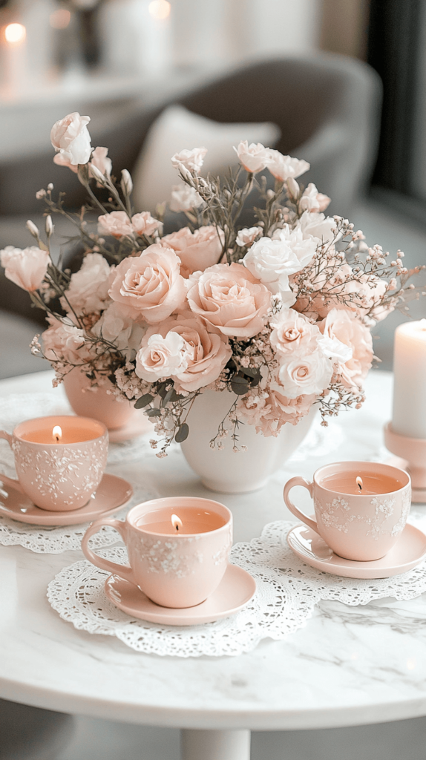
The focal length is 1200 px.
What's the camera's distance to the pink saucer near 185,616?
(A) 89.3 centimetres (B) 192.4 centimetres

(A)

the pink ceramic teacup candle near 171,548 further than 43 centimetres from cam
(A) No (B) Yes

(B)

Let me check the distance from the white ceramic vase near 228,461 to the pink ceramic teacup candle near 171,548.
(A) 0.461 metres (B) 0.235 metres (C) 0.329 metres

(B)

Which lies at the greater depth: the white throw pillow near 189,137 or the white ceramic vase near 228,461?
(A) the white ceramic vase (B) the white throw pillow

(B)

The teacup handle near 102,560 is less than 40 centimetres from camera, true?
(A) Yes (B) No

(B)

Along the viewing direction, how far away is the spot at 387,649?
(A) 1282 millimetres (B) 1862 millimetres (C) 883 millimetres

(C)

